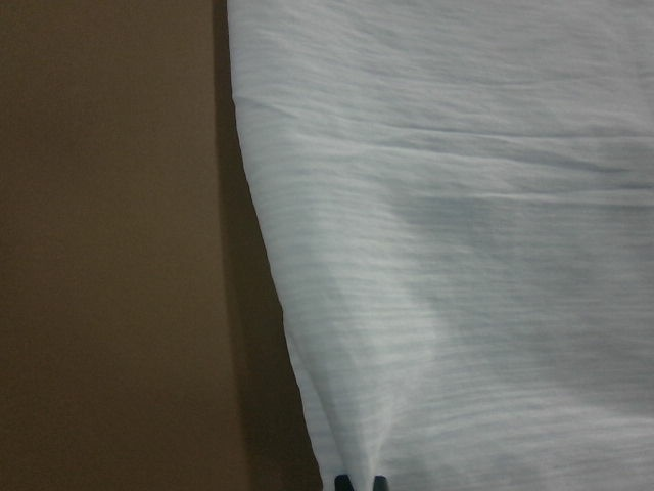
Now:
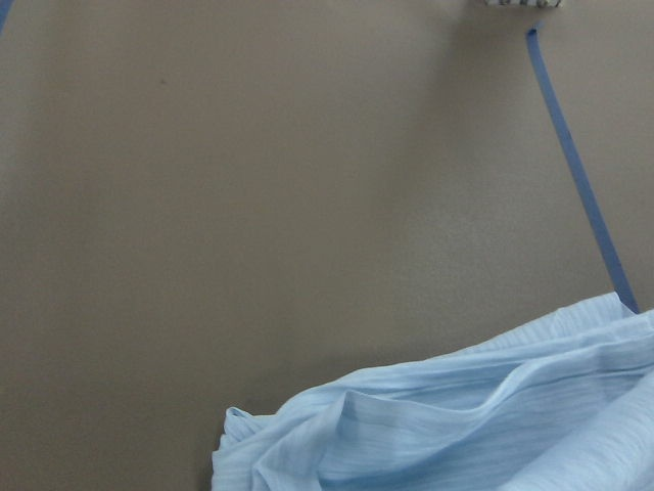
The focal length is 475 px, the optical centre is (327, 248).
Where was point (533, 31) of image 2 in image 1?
out of view
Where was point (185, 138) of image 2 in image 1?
out of view
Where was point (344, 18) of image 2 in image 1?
out of view
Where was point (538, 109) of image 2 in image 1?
out of view
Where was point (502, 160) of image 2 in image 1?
out of view
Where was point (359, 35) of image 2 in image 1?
out of view
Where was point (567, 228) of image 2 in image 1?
out of view
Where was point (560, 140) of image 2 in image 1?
out of view
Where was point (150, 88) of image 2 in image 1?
out of view
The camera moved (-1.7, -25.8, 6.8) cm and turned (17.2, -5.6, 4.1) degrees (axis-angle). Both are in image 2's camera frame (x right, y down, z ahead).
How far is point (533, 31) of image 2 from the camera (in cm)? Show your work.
Match in image 1: out of view, so can't triangulate
Depth by eye ≈ 38.1 cm
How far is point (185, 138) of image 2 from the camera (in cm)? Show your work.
Match in image 1: out of view, so can't triangulate
Depth by eye ≈ 30.3 cm
